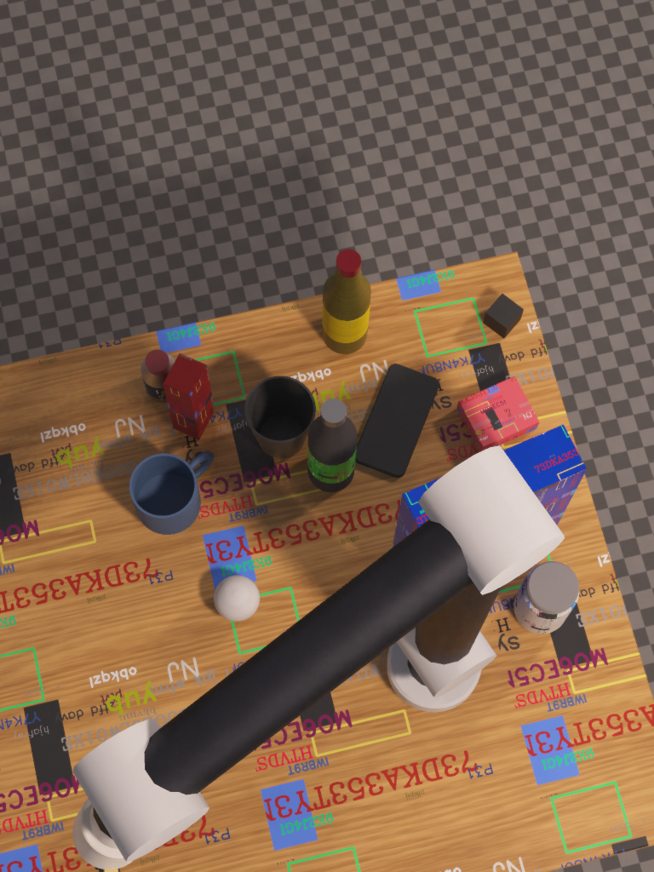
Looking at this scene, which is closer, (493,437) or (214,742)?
(214,742)

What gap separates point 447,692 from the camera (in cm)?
203.7

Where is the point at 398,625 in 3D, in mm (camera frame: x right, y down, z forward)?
(62, 164, 1451)

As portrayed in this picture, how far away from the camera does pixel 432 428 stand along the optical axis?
218.0 cm

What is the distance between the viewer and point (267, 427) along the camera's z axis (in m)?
2.174

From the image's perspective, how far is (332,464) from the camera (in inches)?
80.26

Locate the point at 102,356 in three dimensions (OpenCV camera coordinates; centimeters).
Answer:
(-29.5, -10.5, 220.7)

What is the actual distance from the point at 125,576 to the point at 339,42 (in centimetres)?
146.6

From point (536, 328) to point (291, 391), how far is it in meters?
0.351

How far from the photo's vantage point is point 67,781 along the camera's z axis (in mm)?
2033

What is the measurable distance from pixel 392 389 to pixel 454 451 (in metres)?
0.115

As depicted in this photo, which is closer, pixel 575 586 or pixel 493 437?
pixel 575 586

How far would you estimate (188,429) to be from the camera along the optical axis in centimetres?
214.8

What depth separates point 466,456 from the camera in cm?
216.9

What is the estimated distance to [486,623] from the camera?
6.888ft

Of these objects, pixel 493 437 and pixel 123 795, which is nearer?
pixel 123 795

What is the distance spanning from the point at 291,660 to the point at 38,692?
0.694m
